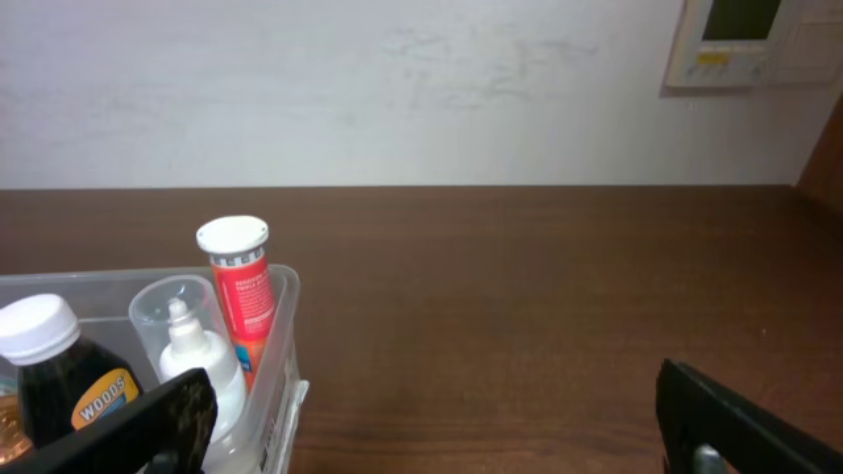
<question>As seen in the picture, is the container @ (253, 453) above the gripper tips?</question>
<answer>No.</answer>
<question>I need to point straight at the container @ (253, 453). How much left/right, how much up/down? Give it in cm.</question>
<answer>Shift it 6.9cm to the left and 8.6cm down.</answer>
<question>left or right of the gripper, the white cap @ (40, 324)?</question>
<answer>Left, that's it.</answer>
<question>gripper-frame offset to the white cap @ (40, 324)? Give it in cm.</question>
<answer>Shift 17.6cm to the left, 4.8cm down and 8.9cm forward.</answer>
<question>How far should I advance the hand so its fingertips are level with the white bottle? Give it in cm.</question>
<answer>Approximately 6.6cm.</answer>
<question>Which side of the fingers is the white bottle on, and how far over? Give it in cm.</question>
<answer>Maybe 9.0cm to the left.</answer>
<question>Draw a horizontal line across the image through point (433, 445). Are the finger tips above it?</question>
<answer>Yes.</answer>
